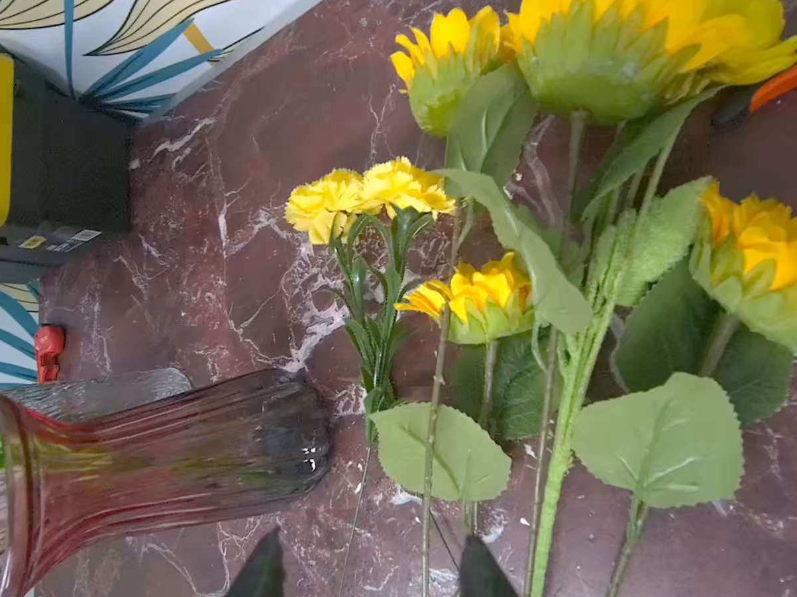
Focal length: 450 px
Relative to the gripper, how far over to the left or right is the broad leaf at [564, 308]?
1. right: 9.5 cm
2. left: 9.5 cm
1
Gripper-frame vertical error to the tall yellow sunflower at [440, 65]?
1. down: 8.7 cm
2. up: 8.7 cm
2
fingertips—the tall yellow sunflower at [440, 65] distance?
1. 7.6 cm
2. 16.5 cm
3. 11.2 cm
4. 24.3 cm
4
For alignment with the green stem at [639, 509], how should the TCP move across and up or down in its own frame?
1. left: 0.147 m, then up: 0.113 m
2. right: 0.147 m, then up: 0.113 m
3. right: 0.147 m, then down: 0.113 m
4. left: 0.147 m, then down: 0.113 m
3
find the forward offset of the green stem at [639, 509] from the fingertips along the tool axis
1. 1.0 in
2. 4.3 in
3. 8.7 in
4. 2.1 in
2
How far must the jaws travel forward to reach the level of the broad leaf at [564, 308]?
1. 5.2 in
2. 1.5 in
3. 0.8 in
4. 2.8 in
1
